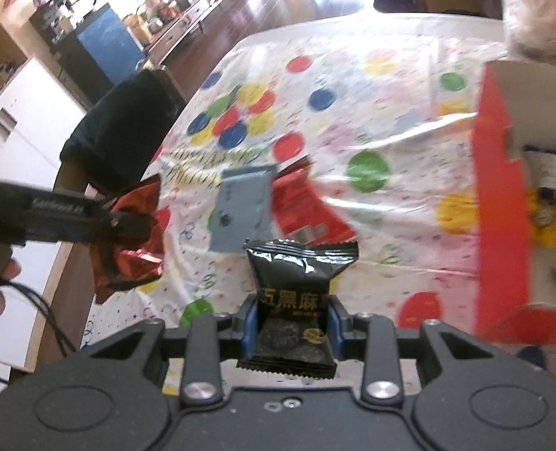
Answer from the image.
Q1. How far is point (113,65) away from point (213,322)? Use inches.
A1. about 91.8 in

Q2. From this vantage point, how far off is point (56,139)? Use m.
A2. about 1.474 m

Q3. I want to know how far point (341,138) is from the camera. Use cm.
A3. about 33.9 cm

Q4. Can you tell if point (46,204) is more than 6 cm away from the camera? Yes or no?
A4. yes

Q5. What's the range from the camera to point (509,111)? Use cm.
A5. about 22.0 cm

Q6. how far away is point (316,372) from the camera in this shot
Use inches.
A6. about 4.3 in

